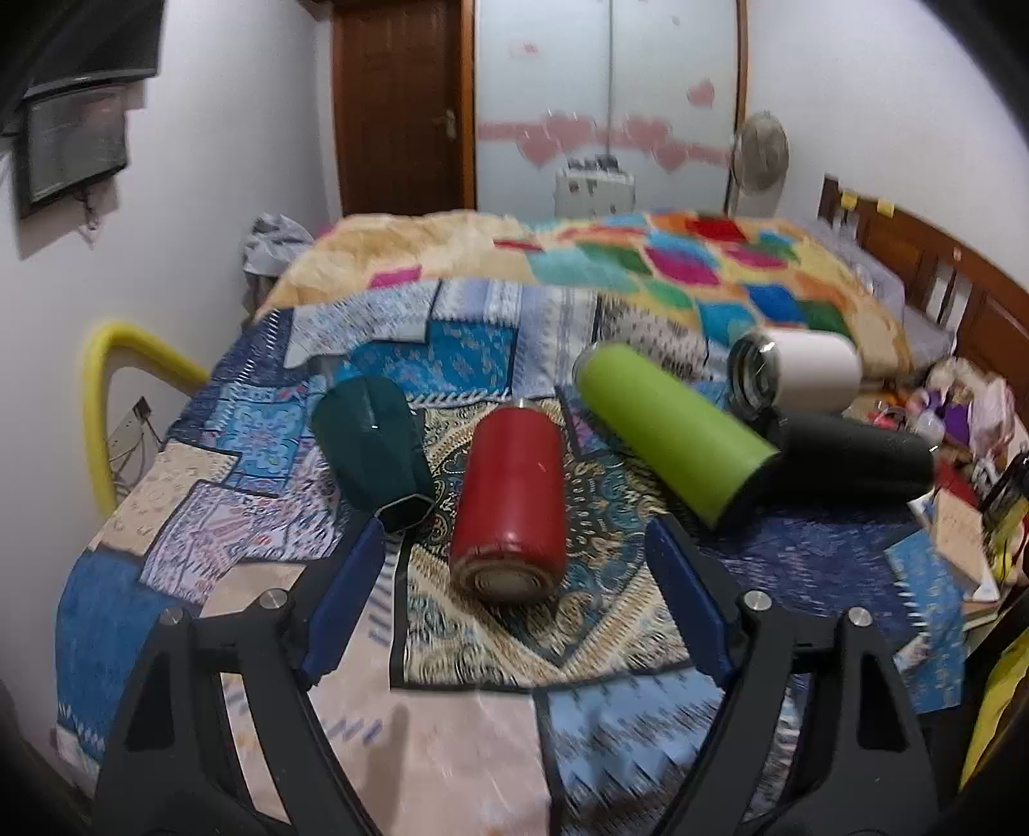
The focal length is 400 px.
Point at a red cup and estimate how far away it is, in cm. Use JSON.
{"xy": [509, 555], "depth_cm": 17.0}
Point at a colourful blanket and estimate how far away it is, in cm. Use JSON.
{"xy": [719, 277], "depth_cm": 73.9}
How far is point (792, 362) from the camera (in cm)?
27.3
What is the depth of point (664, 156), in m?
1.72
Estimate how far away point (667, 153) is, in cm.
170.5
